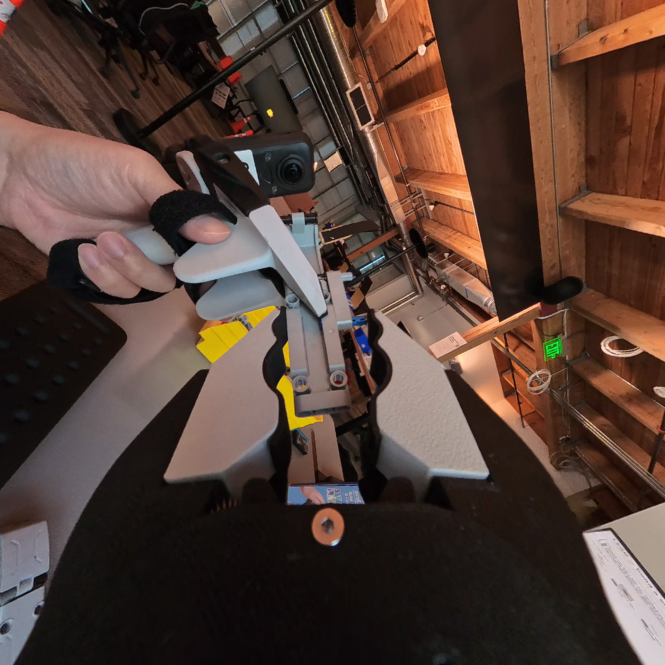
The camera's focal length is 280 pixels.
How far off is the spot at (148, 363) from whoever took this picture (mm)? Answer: 385mm.
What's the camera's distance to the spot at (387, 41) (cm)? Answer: 478.3cm.
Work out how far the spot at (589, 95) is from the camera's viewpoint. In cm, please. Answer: 234.3cm.
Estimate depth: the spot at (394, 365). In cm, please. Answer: 9.4cm.
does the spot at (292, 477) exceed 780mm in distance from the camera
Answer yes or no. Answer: No.
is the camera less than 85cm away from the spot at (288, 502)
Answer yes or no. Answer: Yes.
